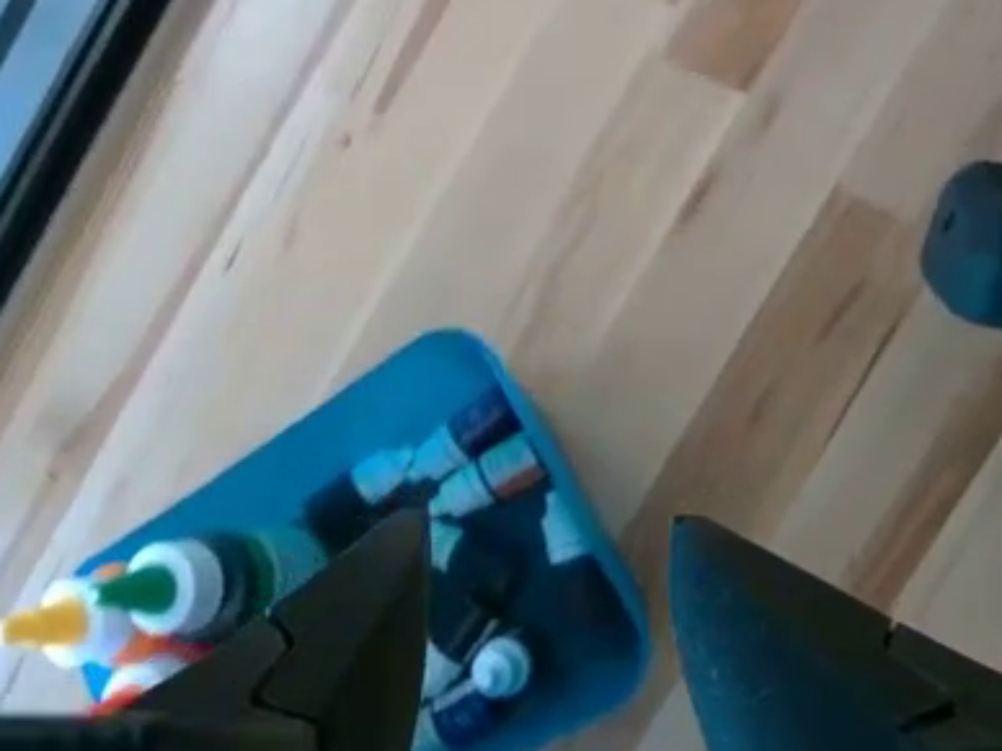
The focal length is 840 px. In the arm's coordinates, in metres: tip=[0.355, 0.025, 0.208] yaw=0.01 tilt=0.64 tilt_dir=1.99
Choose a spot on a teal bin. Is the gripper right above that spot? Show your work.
Teal bin: at (388, 409)
Where the gripper would land: (680, 591)
Gap right in the image ~ -0.094 m
Gap up in the image ~ 0.062 m
Image right, in the arm's axes = (cos(yaw), sin(yaw)) = (cos(0.01), sin(0.01)) = (1.000, 0.010)
Image up, in the arm's axes = (-sin(yaw), cos(yaw)) = (-0.010, 1.000)
Move = gap right * image right + gap up * image up = -0.094 * (1.000, 0.010) + 0.062 * (-0.010, 1.000) = (-0.095, 0.061) m
Goal = tip + move = (0.355, 0.025) + (-0.095, 0.061) = (0.260, 0.086) m
Length of the move = sqrt((-0.095)**2 + 0.061**2) = 0.113 m
Lined up (within 0.02 m)? 0.113 >= 0.02, so no
